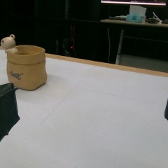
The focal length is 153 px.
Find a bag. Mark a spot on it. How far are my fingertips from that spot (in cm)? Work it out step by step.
Where the fingertips would meet: at (90, 92), depth ≈ 11.2 cm
Bag: at (27, 66), depth ≈ 29.2 cm
Ahead = object depth - fingertip depth = 29.2 - 11.2 = 18.0 cm
Right of the fingertips ≈ -10.7 cm
Down from the fingertips ≈ -3.9 cm
Total distance = √(ahead² + right² + down²) = √(18.0² + (-10.7)² + (-3.9)²) = 21.3 cm
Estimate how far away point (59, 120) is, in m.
0.239
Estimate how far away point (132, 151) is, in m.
0.192
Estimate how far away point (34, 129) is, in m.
0.220
